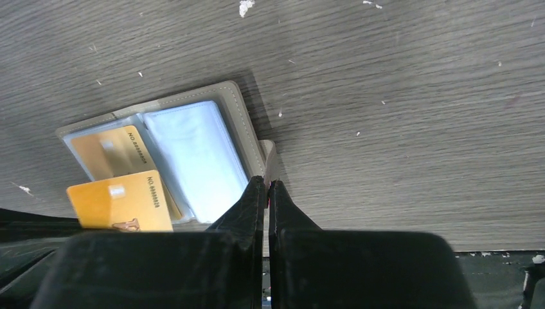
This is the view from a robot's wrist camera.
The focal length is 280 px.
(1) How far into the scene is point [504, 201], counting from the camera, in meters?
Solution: About 0.175 meters from the camera.
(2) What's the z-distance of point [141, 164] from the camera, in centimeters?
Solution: The depth is 20.3 centimeters.
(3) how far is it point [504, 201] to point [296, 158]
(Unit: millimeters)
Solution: Just about 135 millimeters.
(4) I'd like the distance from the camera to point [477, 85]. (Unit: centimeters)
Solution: Roughly 14.5 centimeters from the viewpoint.
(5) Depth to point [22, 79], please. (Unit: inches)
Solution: Around 7.9 inches.
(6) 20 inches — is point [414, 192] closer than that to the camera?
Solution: yes
